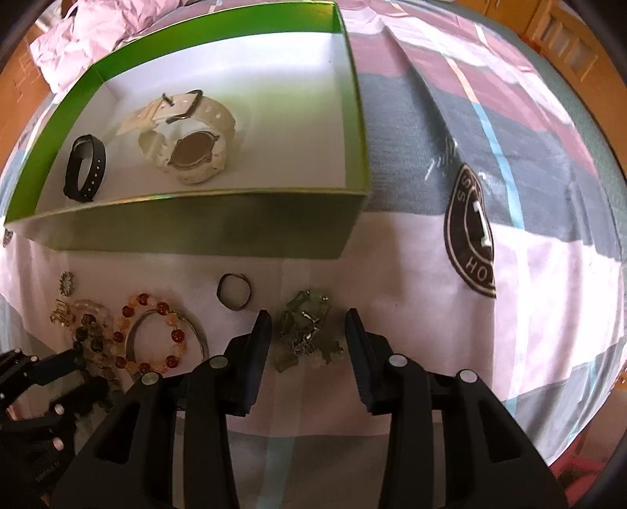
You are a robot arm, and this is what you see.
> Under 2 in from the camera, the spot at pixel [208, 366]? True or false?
false
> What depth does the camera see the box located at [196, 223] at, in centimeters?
8.5 cm
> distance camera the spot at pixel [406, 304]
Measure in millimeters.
127 mm
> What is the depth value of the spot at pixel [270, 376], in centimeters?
11.7 cm
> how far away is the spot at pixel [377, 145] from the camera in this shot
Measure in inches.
6.1 in
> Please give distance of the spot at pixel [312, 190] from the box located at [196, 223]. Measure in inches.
1.9 in
